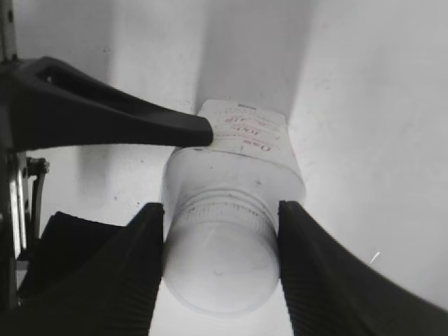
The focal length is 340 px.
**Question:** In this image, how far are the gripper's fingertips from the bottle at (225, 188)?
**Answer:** 15 mm

